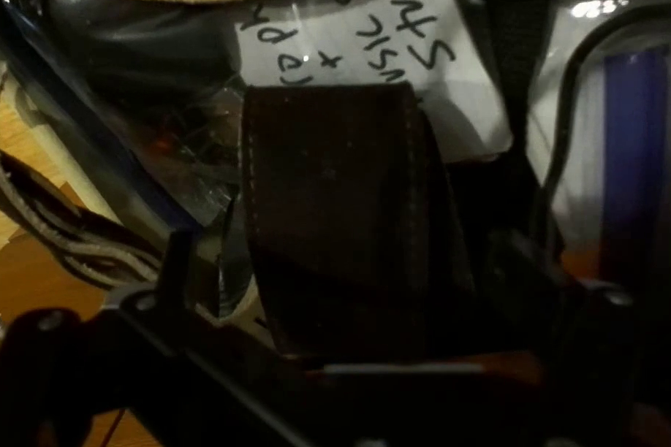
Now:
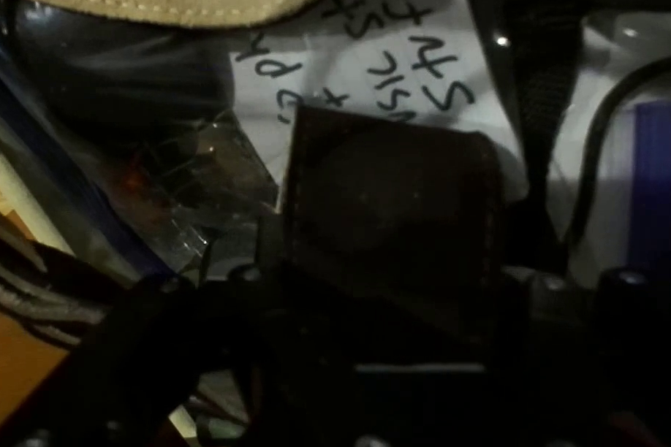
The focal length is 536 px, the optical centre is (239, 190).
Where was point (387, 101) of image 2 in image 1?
[377, 61]
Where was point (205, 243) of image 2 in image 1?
[228, 199]
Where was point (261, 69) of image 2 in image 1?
[262, 36]
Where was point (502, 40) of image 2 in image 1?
[477, 0]
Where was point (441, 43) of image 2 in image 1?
[420, 5]
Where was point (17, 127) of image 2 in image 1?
[57, 96]
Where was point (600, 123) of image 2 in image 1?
[572, 75]
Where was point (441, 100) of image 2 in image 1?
[425, 58]
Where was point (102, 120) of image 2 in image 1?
[127, 87]
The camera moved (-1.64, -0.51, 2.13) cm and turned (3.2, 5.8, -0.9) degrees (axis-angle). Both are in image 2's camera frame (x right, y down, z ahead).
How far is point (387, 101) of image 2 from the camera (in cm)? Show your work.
Same point in image 1: (377, 61)
Lens distortion: small
With the camera's turn undone = (377, 61) rotated by (-3.2, -5.8, 0.9) degrees = (321, 96)
Parallax in x = 321 − 387 = -66 px
Pixels from centre = 321 − 239 = 82 px
Depth = (focal length × move right − pixels from centre × move ahead) ÷ parallax = (536 × (-1.64) − 82 × 2.13) ÷ (-66) = (-879.04 − 174.66) ÷ (-66) = -1053.7 ÷ (-66) = 16.0 cm
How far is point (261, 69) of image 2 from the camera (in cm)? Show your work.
Same point in image 1: (262, 36)
Lens distortion: small
With the camera's turn undone = (262, 36) rotated by (-3.2, -5.8, 0.9) degrees = (210, 68)
Parallax in x = 210 − 261 = -51 px
Pixels from centre = 210 − 239 = -29 px
Depth = (focal length × move right − pixels from centre × move ahead) ÷ parallax = (536 × (-1.64) − (-29) × 2.13) ÷ (-51) = (-879.04 − (-61.77)) ÷ (-51) = -817.27 ÷ (-51) = 16.0 cm
